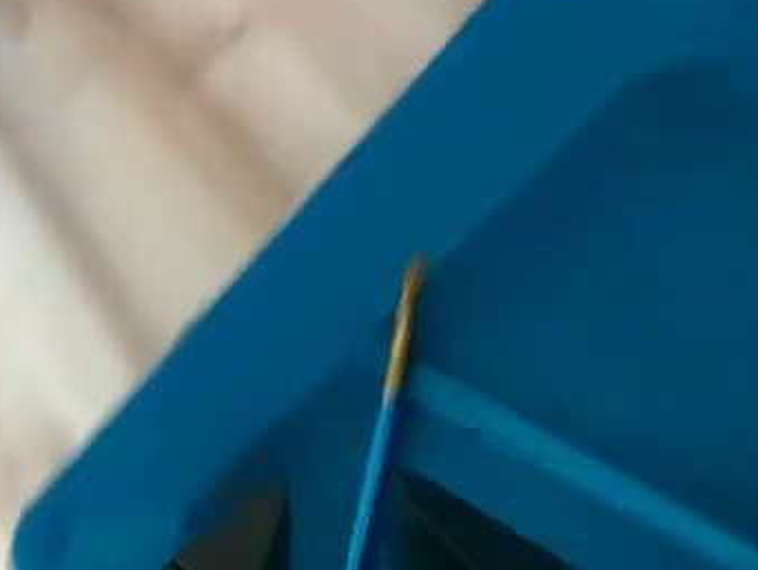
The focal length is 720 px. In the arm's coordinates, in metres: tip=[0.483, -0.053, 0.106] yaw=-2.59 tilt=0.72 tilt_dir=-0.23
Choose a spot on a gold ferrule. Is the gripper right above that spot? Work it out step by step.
Gold ferrule: at (400, 349)
Spot straight below the gripper: (527, 485)
Offset right in the picture ≈ -0.037 m
Offset up in the picture ≈ 0.043 m
Picture right, in the arm's axes = (cos(yaw), sin(yaw)) = (cos(-2.59), sin(-2.59)) = (-0.852, -0.524)
Picture up, in the arm's axes = (-sin(yaw), cos(yaw)) = (0.524, -0.852)
Move = offset right × picture right + offset up × picture up = -0.037 × (-0.852, -0.524) + 0.043 × (0.524, -0.852) = (0.054, -0.017) m
Target = tip + move = (0.483, -0.053) + (0.054, -0.017) = (0.537, -0.070) m
Length of the move = √(0.054² + (-0.017)²) = 0.057 m
Lined up (within 0.02 m)? 0.057 ≥ 0.02, so no
